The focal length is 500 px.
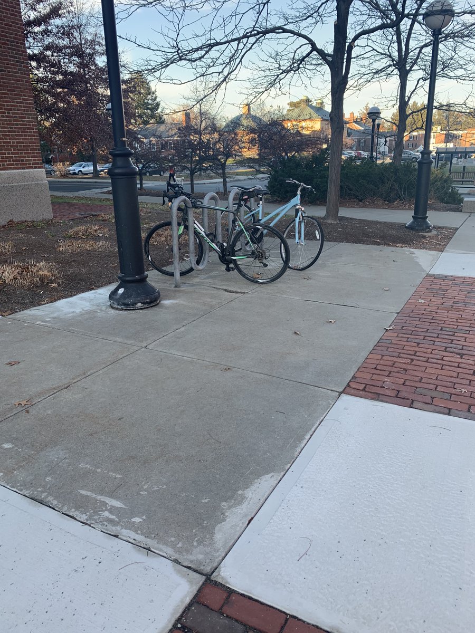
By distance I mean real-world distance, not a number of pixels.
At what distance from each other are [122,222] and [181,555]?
4070 mm

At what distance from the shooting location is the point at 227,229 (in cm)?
1062

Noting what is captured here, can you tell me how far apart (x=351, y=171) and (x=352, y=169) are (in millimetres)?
86

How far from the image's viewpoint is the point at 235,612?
1.99 metres

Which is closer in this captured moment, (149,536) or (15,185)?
(149,536)

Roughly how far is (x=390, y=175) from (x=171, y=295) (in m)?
12.0

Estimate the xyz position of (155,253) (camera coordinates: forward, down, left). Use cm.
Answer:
(823, -104, 136)

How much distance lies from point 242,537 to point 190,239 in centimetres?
482

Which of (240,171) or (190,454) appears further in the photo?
(240,171)

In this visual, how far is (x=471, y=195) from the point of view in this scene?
67.7 feet

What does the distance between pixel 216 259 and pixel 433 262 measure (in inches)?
141

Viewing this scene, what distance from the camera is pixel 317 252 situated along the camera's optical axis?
756 centimetres

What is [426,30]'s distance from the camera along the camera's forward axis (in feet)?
48.9

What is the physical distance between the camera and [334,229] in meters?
11.0

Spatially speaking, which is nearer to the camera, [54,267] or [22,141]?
[54,267]

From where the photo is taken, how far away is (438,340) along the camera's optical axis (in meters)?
4.73

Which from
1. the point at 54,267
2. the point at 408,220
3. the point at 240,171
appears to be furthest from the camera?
the point at 240,171

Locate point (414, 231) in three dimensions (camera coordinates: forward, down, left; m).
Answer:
(10.95, -1.88, -3.91)

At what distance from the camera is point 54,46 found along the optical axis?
17.6 metres

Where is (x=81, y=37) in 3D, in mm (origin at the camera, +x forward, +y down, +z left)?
(18953, -10670, 5966)

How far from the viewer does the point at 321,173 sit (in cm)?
1582

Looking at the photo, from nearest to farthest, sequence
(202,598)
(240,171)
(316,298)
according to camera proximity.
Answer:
(202,598), (316,298), (240,171)

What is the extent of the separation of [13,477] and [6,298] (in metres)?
3.70
